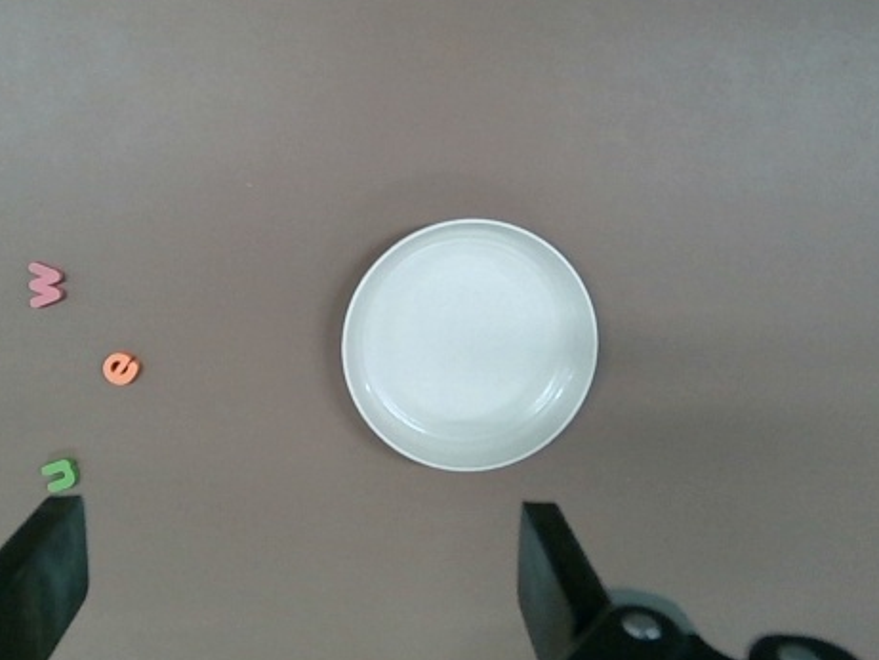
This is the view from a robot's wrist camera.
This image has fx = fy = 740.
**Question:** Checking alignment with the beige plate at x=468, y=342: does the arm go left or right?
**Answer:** Relative to the gripper, the beige plate at x=468, y=342 is on the right.

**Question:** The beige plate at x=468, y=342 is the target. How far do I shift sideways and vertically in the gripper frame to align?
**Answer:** To center the beige plate at x=468, y=342 on the tool axis, the gripper moves 10.3 cm to the right and 6.4 cm down.

